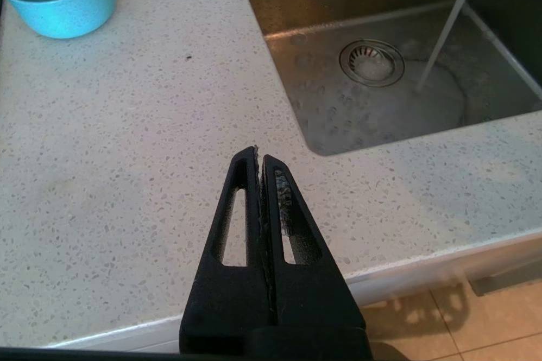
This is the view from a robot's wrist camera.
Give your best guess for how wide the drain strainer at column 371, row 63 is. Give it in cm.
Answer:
12.0 centimetres.
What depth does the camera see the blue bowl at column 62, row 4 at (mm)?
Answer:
343 millimetres.
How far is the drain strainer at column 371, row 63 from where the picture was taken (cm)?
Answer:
67.2 centimetres.
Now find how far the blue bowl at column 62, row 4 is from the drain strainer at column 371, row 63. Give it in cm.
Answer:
55.3 centimetres.
